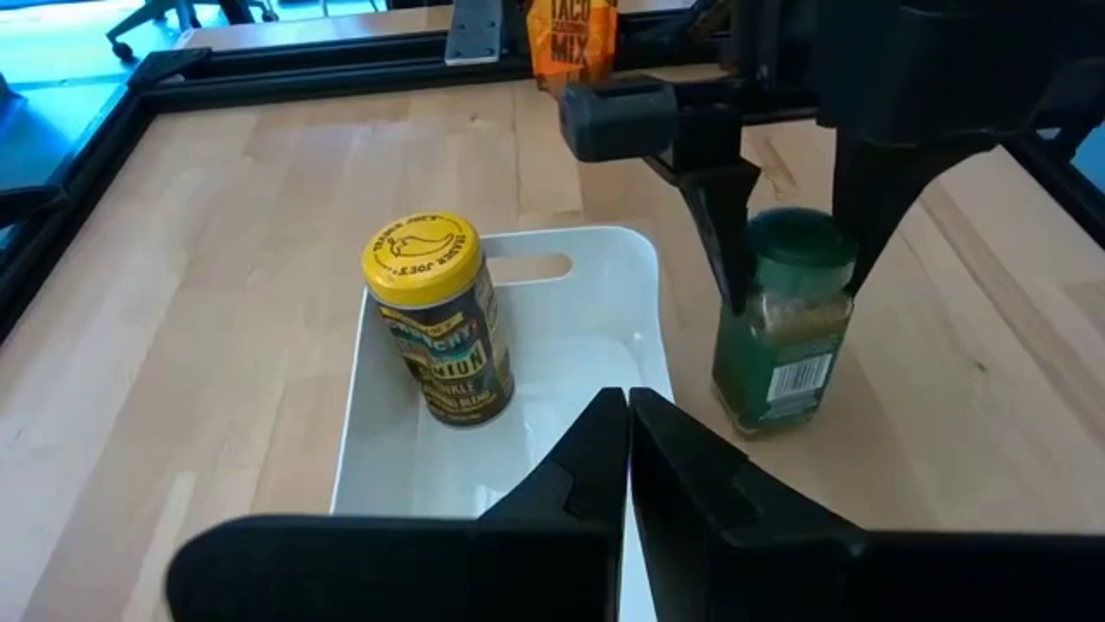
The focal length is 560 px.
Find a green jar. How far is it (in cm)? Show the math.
Location: (777, 348)
Edges: (745, 309), (842, 340)
Span in the image = √((842 - 745)² + (340 - 309)²) = 102 px
True span ≈ 4.4 cm
Distance = focal length × true span / span in the image = 560 × 4.4 / 102 = 24.2 cm
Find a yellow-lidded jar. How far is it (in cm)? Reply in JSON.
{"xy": [423, 261], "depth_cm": 21.7}
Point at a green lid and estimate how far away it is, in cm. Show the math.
Location: (803, 251)
Edges: (753, 253), (855, 253)
Span in the image = 855 - 753 = 102 px
True span ≈ 3.7 cm
Distance = focal length × true span / span in the image = 560 × 3.7 / 102 = 20.3 cm
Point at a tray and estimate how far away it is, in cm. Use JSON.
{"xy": [427, 469], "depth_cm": 28.2}
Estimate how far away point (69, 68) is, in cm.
239.3
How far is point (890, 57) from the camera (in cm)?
14.0
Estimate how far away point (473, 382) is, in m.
0.265
